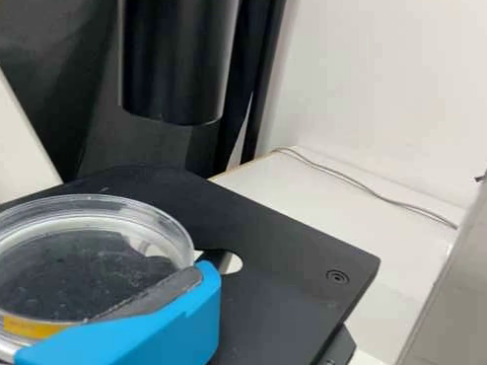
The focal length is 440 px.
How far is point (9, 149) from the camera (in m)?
0.27
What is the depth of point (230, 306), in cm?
20.8
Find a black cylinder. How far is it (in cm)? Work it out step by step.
Pixel: (177, 29)
Edge pixels: (122, 56), (230, 56)
Size in pixels = 230 − 122 = 108 px
True size ≈ 4.4 cm
Distance = focal length × true size / size in pixels = 440 × 4.4 / 108 = 17.9 cm
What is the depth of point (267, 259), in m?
0.25
